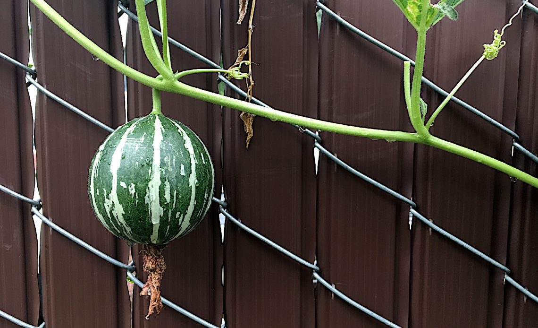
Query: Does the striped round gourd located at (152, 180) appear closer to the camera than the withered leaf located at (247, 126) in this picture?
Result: yes
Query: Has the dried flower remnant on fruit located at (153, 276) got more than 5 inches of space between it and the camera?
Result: yes
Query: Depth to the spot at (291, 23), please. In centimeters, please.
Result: About 26.8 centimeters from the camera.
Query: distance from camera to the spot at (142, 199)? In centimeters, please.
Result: About 21.9 centimeters.
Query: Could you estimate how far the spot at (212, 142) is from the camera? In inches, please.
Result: About 10.8 inches.
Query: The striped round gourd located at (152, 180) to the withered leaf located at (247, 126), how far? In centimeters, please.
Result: Roughly 6.3 centimeters.
